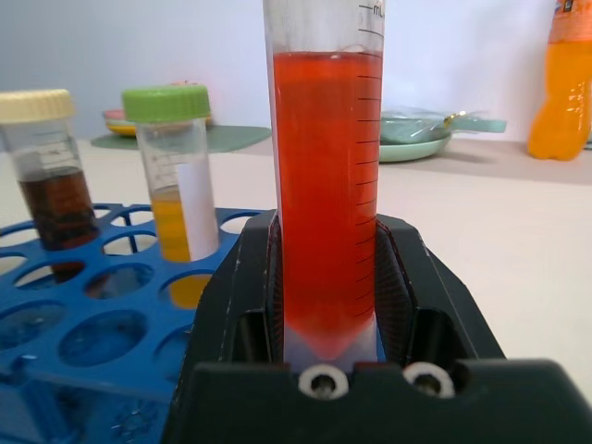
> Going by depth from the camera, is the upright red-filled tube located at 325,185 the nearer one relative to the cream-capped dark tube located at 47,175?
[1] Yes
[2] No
[1] Yes
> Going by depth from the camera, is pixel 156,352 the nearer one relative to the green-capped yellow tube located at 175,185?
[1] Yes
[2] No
[1] Yes
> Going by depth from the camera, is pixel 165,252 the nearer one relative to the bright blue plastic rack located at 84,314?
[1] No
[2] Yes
[1] No
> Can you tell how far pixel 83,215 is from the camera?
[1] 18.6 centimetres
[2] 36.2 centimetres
[1] 18.6 centimetres
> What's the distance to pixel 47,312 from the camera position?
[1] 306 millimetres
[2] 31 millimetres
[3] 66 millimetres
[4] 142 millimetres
[4] 142 millimetres
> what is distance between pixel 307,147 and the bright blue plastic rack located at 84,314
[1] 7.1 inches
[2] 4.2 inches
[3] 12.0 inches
[2] 4.2 inches
